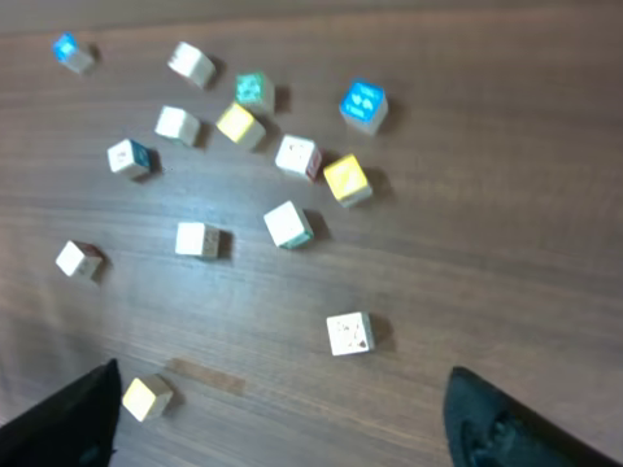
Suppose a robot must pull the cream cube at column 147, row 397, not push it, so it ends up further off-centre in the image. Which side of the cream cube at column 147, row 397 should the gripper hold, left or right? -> left
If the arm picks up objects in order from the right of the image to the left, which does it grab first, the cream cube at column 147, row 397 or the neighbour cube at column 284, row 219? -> the neighbour cube
